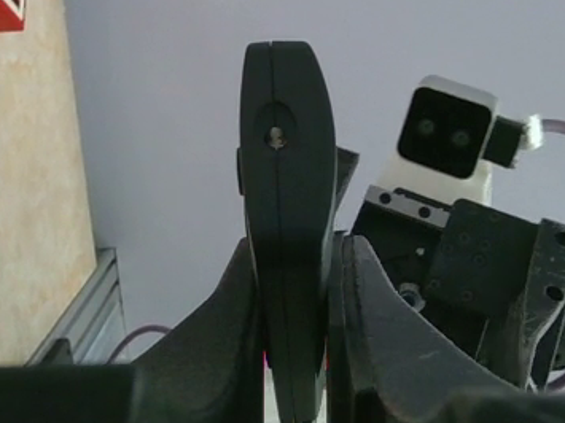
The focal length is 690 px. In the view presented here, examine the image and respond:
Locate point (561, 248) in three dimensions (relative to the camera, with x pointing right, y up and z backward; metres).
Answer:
(0.121, -0.016, -0.296)

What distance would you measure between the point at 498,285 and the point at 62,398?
0.948 ft

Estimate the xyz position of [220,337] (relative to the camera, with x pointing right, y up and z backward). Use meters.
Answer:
(-0.008, -0.017, -0.095)

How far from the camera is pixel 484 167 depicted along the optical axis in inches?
13.65

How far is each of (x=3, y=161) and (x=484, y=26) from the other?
55.2cm

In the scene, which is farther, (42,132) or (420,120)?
(42,132)

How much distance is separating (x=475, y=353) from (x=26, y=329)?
0.453 m

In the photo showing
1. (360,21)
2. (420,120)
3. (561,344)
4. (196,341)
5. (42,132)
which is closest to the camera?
(196,341)

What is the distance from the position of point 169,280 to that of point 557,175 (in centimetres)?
51.7

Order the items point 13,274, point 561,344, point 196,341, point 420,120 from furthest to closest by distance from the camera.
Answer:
1. point 13,274
2. point 561,344
3. point 420,120
4. point 196,341

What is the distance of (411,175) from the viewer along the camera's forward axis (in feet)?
1.144

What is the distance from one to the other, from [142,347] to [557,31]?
65.7cm

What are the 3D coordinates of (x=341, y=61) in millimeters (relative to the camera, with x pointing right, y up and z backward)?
(71, 182, -817)

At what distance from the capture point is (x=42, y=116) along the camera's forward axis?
0.676 meters

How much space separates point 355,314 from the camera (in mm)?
107

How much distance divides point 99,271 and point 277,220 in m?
0.779

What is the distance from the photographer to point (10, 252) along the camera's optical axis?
59.7cm

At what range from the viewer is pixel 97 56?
2.697ft

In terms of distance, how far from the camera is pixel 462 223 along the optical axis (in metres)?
0.319

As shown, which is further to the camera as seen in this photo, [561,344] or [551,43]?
[551,43]

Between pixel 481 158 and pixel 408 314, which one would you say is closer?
pixel 408 314

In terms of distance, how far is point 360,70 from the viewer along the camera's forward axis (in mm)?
820

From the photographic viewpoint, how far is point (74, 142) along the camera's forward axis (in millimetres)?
768
